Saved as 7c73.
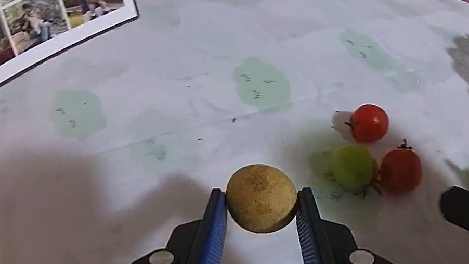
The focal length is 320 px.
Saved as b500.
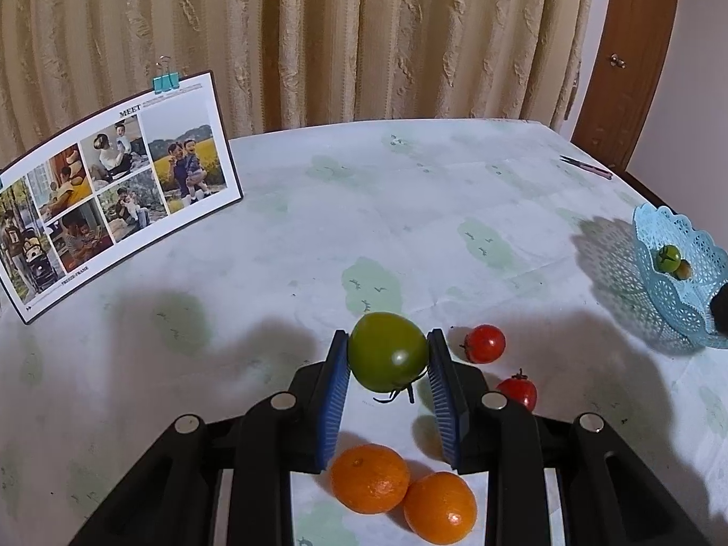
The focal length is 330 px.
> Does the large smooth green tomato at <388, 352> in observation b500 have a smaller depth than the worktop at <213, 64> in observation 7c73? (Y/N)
Y
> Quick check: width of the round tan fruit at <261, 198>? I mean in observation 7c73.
0.026 m
